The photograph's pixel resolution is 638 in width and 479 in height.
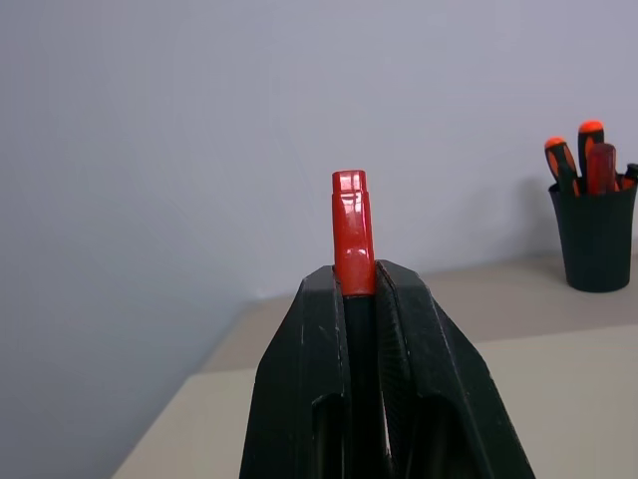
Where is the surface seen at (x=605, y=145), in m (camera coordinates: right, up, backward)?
(0.291, 0.098, -0.397)

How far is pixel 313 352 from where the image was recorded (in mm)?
65

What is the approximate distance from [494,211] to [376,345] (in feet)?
1.763

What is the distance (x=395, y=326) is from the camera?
0.068 metres

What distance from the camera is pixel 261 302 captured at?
0.680 metres

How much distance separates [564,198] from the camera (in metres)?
0.429

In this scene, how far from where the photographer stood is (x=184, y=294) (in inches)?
27.67

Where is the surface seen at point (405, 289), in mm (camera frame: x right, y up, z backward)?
(17, -10, -77)

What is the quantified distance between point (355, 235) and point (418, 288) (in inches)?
1.01

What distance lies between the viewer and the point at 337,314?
0.243 feet

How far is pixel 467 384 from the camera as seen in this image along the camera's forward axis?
0.195 ft

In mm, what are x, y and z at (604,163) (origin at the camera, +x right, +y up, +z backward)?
(291, 80, -398)

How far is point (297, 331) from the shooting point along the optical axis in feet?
0.232

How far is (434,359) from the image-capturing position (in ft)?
0.202
